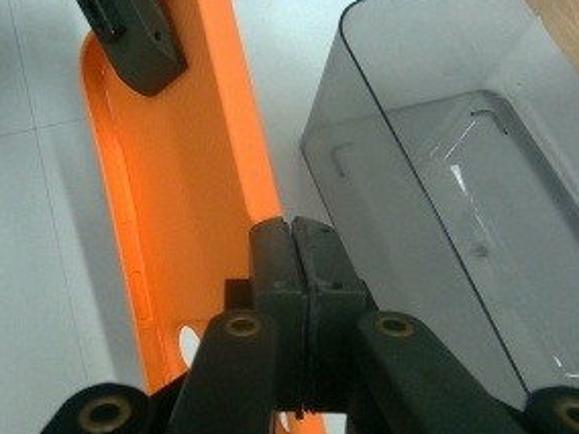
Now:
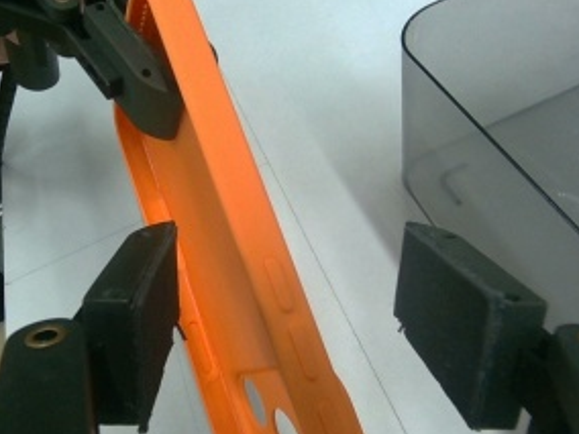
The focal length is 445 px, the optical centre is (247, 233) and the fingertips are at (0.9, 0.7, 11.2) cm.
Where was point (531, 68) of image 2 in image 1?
[420, 73]
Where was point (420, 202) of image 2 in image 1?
[312, 168]
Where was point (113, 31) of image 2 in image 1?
out of view
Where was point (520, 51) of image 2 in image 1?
[418, 58]
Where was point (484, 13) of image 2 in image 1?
[404, 18]
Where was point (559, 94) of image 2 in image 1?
[431, 100]
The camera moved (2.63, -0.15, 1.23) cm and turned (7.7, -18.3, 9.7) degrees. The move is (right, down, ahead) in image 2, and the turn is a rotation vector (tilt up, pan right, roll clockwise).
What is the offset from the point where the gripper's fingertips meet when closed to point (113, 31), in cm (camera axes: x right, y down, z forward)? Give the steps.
Match in image 1: out of view, so can't triangulate
Depth: about 12.6 cm
Right of the camera = (x - centre x) * depth / focal length = (113 - 247) * 12.6 / 445 = -3.8 cm
Down from the camera = (y - centre y) * depth / focal length = (31 - 233) * 12.6 / 445 = -5.7 cm
Offset = (right, down, depth) - fingertips = (-3.8, -5.7, 12.6) - (0.9, 0.7, 11.2) = (-4.7, -6.4, 1.4) cm
If I closed now, would that point be between the fingertips? no
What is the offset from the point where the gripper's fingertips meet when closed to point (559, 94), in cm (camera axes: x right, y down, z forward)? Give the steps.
Match in image 1: (431, 100)
Lens distortion: small, but the parallax is too slight for a reliable depth
Depth: about 25.8 cm
Right of the camera: about 18.3 cm
Down from the camera: about -8.1 cm
Offset = (right, down, depth) - fingertips = (18.3, -8.1, 25.8) - (0.9, 0.7, 11.2) = (17.4, -8.8, 14.6) cm
If I closed now, would that point be between the fingertips? no
